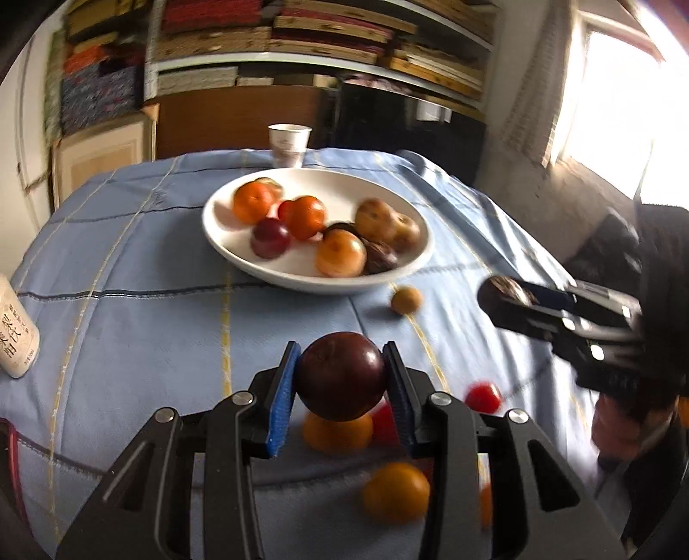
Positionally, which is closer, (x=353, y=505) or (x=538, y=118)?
(x=353, y=505)

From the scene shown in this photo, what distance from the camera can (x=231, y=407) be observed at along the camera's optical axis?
0.234 ft

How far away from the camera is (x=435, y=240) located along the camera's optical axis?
35.1 cm

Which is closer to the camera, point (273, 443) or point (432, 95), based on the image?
point (273, 443)

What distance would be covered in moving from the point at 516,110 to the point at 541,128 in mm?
234

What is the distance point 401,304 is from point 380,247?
0.060 meters

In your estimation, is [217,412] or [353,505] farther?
[353,505]

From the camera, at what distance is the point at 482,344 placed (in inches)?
8.76

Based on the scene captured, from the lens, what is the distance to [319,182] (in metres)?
0.377

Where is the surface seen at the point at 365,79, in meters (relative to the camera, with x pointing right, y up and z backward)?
(0.130, 1.083, -1.091)

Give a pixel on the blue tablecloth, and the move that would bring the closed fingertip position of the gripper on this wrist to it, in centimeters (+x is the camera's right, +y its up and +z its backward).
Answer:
[128,327], offset (-17.7, -0.1, -3.7)

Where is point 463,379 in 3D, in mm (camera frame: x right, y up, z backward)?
(101, -78, -192)

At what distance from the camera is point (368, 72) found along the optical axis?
1033mm

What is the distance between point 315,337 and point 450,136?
1.535m

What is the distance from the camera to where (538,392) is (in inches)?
7.22

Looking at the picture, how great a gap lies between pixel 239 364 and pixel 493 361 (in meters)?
0.216

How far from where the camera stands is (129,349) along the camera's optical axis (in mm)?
155

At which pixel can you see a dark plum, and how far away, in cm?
[342,376], 9.7 cm

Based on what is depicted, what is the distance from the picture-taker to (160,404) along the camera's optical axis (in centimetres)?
13.4
